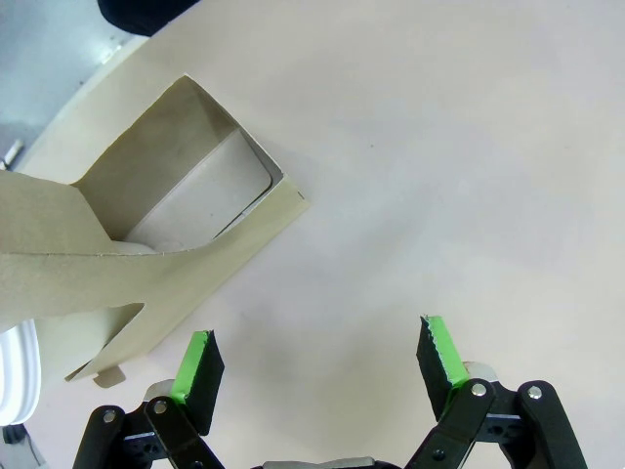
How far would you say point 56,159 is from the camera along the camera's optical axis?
0.287 meters

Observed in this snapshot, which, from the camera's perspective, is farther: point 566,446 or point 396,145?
point 396,145

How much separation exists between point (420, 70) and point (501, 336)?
8.19 inches

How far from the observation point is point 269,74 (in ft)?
0.856

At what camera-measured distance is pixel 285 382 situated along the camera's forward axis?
0.794 ft

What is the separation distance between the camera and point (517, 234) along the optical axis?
0.227 metres

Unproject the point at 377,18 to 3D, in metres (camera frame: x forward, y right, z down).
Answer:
(0.252, 0.054, -0.185)

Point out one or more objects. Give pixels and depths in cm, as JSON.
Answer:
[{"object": "brown cardboard carrier", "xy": [166, 225], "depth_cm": 26.3}]

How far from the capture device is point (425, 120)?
24.2cm

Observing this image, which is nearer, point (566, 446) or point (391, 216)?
point (566, 446)

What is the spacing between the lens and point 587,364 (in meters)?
0.209

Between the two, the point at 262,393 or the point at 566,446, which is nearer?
the point at 566,446

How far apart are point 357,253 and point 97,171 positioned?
176mm

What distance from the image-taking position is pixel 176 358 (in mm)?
254

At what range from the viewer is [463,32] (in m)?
0.242

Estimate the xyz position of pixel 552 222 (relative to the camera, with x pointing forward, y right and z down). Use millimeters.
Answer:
(223, 180, -13)

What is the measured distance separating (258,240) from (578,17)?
0.374 metres

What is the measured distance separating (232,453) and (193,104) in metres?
0.257
